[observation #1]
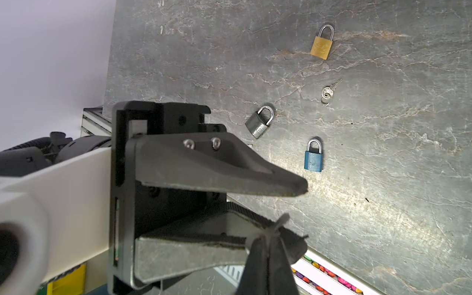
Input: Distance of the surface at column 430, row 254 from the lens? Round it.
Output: about 29 cm
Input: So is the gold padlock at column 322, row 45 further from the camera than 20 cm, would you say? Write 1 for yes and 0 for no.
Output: 1
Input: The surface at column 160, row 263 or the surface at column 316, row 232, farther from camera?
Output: the surface at column 316, row 232
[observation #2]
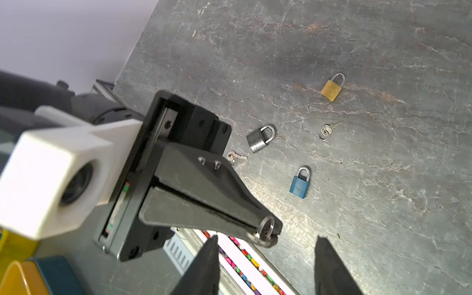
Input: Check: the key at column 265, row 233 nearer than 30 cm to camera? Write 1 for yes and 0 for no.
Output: 1
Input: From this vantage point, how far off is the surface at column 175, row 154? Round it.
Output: about 16 cm
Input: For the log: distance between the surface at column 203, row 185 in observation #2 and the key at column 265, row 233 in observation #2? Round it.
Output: about 4 cm
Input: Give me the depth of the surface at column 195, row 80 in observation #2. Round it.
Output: about 53 cm
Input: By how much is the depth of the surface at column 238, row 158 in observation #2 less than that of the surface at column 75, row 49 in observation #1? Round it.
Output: 12 cm
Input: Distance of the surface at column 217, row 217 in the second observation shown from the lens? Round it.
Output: about 16 cm
